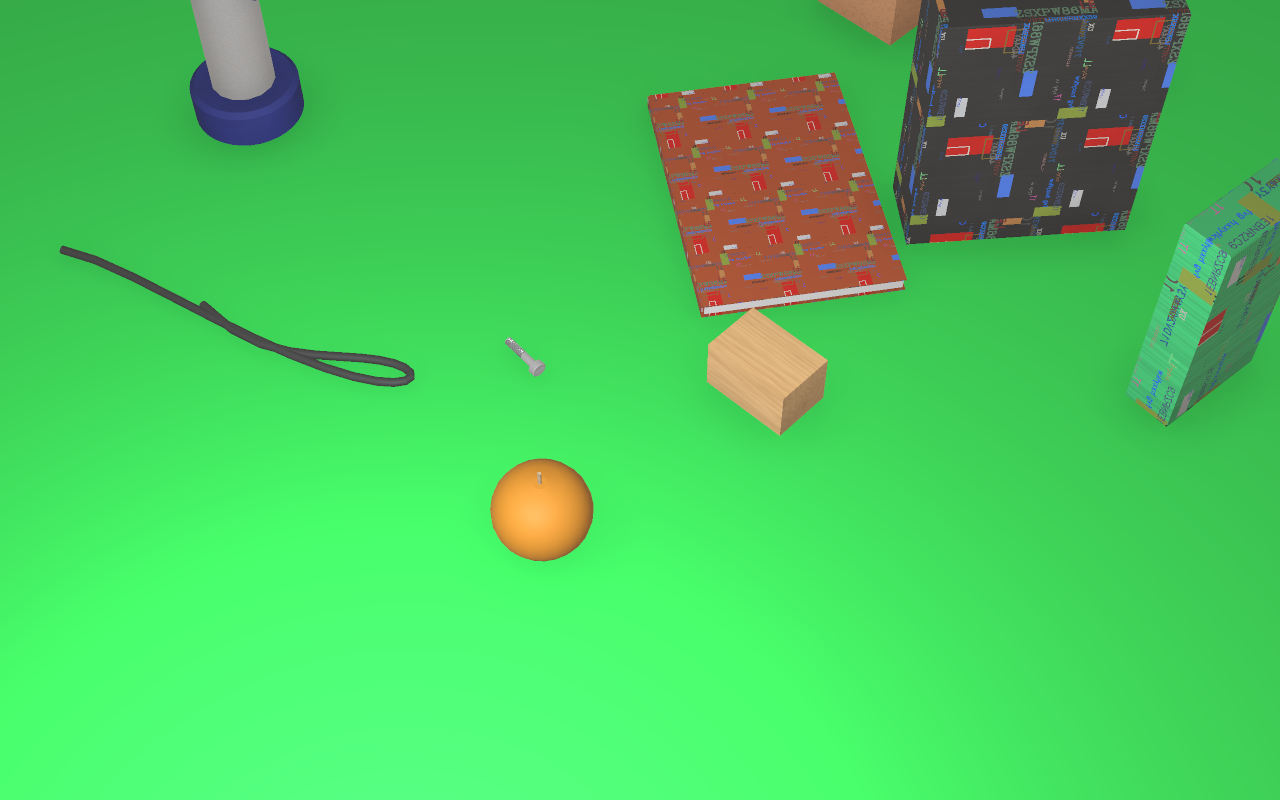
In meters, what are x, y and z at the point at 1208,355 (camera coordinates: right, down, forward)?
(0.376, -0.029, 1.206)

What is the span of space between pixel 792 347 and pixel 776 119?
0.830ft

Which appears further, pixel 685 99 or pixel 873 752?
pixel 685 99

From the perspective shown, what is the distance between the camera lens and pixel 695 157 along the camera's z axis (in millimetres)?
1389

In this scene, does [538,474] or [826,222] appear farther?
[826,222]

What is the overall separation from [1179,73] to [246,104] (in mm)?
738

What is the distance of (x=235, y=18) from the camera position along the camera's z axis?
4.376 feet

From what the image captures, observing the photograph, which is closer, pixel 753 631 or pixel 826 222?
pixel 753 631

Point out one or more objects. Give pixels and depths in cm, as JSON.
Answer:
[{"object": "book", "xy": [773, 195], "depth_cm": 136.5}]

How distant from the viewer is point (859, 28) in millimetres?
1494

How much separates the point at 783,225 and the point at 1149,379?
0.945 feet

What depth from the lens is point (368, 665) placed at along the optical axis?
3.732ft

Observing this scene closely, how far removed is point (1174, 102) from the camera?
1.440 metres

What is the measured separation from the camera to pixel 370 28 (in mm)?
1496

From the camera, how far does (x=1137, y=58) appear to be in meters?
1.219

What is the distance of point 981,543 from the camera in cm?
119.1

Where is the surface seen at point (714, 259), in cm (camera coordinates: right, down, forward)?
(5.4, -10.2, 132.6)

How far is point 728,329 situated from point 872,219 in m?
0.174
